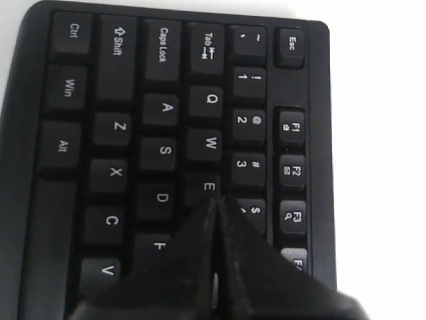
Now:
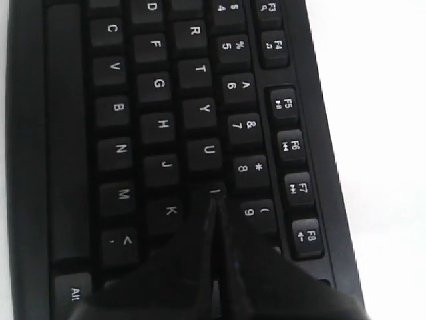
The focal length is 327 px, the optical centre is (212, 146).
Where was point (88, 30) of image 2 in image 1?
[83, 217]
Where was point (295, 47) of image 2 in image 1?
[316, 265]
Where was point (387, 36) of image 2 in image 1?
[411, 235]
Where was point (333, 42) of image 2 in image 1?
[354, 238]
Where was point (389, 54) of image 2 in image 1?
[410, 257]
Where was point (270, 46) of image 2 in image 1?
hidden
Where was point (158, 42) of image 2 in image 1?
[163, 244]
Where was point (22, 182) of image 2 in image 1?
out of view
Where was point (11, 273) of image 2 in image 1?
out of view
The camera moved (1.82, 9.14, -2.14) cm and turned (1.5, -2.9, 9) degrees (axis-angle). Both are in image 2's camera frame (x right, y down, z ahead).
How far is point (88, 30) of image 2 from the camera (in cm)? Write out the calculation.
In image 1: (83, 217)
Lens distortion: small
Corrected for the turn = (83, 217) rotated by (-1.5, 2.9, -9) degrees = (114, 243)
Disparity in y = 243 - 30 = 213 px
Pixels from centre = 243 - 146 = 97 px
Depth = (focal length · move down - pixels from centre · move ahead) / disparity = (327 · 9.14 - 97 · (-2.14)) / 213 = (2988.78 - (-207.58)) / 213 = 3196.36 / 213 = 15.0 cm
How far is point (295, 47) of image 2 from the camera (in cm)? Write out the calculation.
In image 1: (316, 265)
Lens distortion: small
Corrected for the turn = (316, 265) rotated by (-1.5, 2.9, -9) degrees = (354, 258)
Disparity in y = 258 - 47 = 211 px
Pixels from centre = 258 - 146 = 112 px
Depth = (focal length · move down - pixels from centre · move ahead) / disparity = (327 · 9.14 - 112 · (-2.14)) / 211 = (2988.78 - (-239.68)) / 211 = 3228.46 / 211 = 15.3 cm
